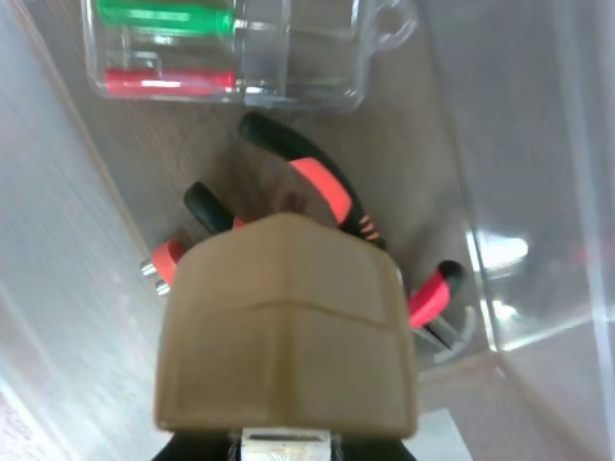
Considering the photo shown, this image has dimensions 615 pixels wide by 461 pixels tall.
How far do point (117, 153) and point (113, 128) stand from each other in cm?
1.2

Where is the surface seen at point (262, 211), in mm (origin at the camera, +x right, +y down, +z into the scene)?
(-23, -9, 210)

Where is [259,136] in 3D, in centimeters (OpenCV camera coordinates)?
(-2.1, -4.1, 18.1)

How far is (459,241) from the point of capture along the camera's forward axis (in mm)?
223

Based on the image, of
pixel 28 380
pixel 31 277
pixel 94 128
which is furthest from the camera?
pixel 28 380

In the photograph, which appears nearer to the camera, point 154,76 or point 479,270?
point 154,76

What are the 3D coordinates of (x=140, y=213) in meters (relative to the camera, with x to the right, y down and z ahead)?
(-0.085, -0.009, 0.206)

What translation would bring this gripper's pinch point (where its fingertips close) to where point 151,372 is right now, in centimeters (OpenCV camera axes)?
(-8.5, 4.9, 14.4)

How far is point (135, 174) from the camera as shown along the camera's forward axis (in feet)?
0.654

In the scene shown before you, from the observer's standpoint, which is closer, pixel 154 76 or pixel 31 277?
pixel 154 76

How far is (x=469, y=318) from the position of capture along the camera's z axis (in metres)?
0.240

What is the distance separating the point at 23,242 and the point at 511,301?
0.266 m

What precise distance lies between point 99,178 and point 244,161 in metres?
0.072

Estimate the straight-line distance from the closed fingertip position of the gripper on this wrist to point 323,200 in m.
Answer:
0.126

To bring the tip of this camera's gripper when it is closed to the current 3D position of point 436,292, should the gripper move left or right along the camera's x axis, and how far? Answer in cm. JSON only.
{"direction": "right", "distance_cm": 6.7}

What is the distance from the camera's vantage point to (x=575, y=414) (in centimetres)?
27.0

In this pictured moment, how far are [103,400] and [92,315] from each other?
2.31 inches

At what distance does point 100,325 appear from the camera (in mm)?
226

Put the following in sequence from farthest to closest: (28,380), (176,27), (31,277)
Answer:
(28,380)
(31,277)
(176,27)

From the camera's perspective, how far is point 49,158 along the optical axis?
0.636ft

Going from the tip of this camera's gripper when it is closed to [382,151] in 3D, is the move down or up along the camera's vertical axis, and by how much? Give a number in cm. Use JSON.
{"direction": "up", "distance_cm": 7.3}

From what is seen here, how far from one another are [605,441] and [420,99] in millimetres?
255

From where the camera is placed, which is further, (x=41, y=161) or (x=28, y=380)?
(x=28, y=380)

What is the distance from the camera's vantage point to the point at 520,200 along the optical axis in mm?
218

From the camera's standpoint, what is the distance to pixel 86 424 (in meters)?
0.248

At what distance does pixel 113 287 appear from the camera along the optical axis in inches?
8.62

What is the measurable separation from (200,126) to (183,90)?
1.8 cm
